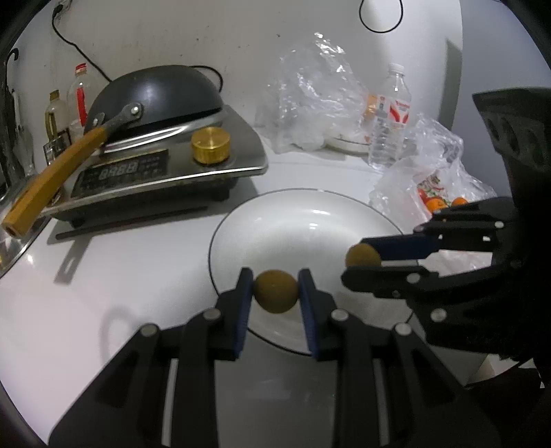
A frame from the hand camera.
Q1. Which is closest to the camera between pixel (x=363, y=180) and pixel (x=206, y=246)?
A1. pixel (x=206, y=246)

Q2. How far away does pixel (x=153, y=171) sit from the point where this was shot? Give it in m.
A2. approx. 0.182 m

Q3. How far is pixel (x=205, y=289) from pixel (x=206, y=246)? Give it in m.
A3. approx. 0.053 m

